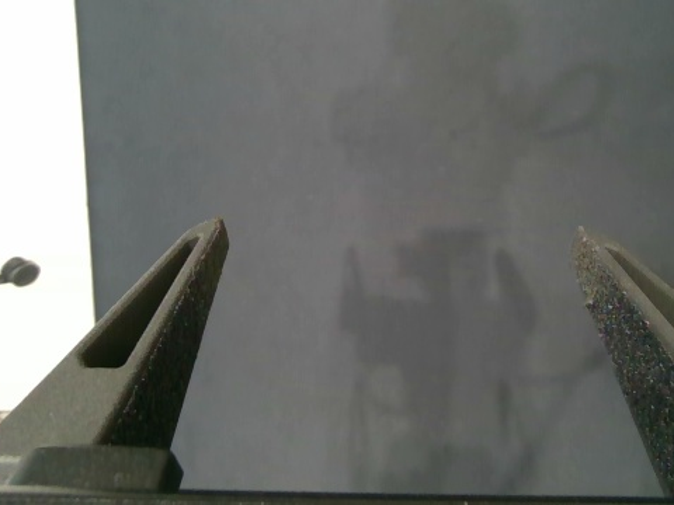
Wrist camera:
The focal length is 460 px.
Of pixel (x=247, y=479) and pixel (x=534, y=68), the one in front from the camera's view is pixel (x=534, y=68).
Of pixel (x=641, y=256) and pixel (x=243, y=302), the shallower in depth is pixel (x=641, y=256).
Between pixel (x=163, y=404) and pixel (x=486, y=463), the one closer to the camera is pixel (x=163, y=404).
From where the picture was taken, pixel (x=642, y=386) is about 9 cm away.
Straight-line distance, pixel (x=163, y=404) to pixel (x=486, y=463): 29 cm.
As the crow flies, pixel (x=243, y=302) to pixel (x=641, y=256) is 28 cm.
